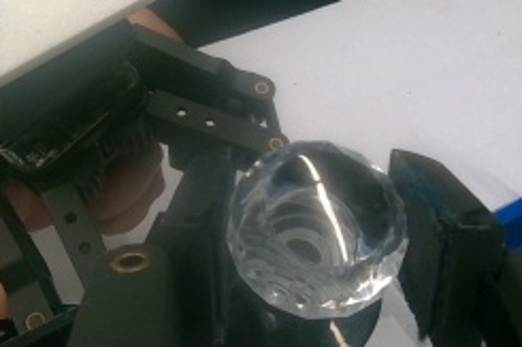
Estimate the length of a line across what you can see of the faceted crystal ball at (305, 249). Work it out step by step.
Real span ≈ 3.4 cm
Edges: (276, 308), (353, 153)
Apparent span = √((353 − 276)² + (308 − 153)²) = 173 px
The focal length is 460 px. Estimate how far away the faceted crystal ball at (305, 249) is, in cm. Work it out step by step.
Depth = focal length × real span / apparent span = 460 × 3.4 / 173 = 9.0 cm
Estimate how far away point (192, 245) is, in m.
0.077
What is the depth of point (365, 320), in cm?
11.1
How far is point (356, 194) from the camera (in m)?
0.091
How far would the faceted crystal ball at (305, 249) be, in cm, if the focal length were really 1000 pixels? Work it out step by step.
Depth = focal length × real span / apparent span = 1000 × 3.4 / 173 = 19.7 cm
